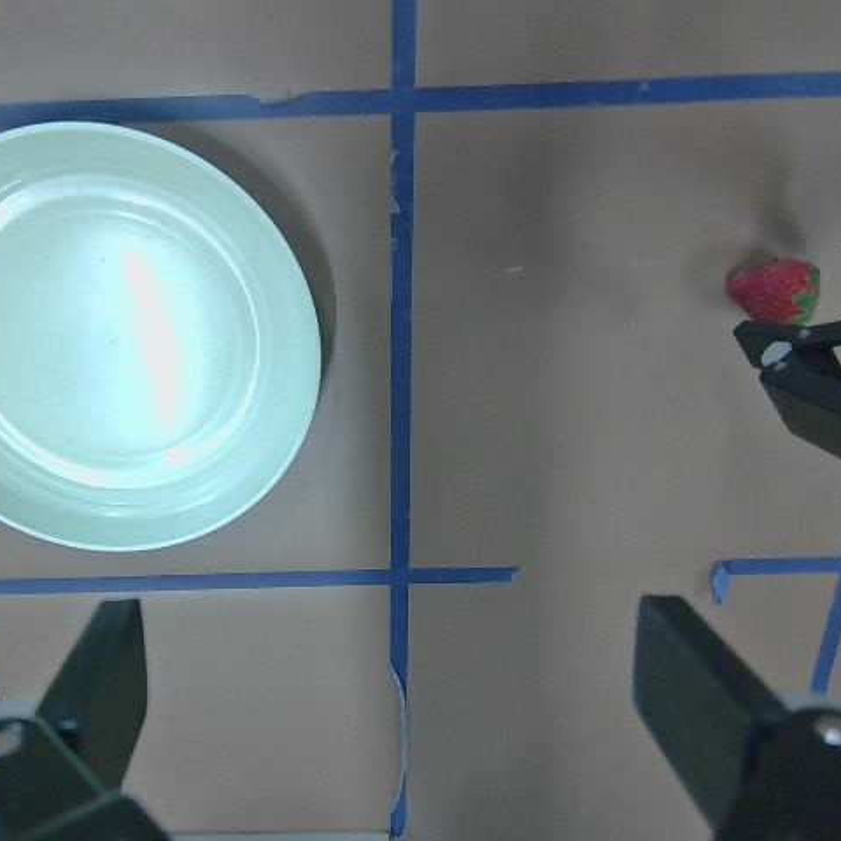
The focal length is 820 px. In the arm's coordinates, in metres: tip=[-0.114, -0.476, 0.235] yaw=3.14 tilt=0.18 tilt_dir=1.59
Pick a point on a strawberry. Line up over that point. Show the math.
Strawberry: pixel (780, 289)
Where the gripper would land: (362, 311)
Error right in the image ≈ 0.177 m
Error up in the image ≈ 0.013 m
Image right, in the arm's axes = (cos(yaw), sin(yaw)) = (cos(3.14), sin(3.14)) = (-1.000, 0.002)
Image up, in the arm's axes = (-sin(yaw), cos(yaw)) = (-0.002, -1.000)
Move = error right * image right + error up * image up = 0.177 * (-1.000, 0.002) + 0.013 * (-0.002, -1.000) = (-0.177, -0.013) m
New position = tip + move = (-0.114, -0.476) + (-0.177, -0.013) = (-0.291, -0.489) m
Length of the move = sqrt((-0.177)^2 + (-0.013)^2) = 0.177 m
Lined up to begin with (within 0.02 m)? 0.177 >= 0.02, so no
